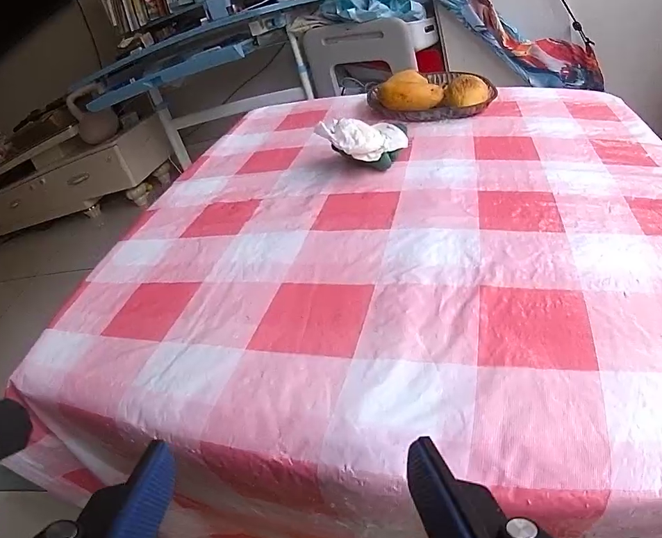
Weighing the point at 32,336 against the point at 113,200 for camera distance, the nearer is the point at 32,336.
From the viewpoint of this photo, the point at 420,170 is 33.1 centimeters away.
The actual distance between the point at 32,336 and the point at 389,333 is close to 131.8 centimeters.
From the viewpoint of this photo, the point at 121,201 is 172.9 centimeters away.
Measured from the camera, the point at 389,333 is 19.7 centimeters away.
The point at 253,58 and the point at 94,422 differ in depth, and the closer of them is the point at 94,422.
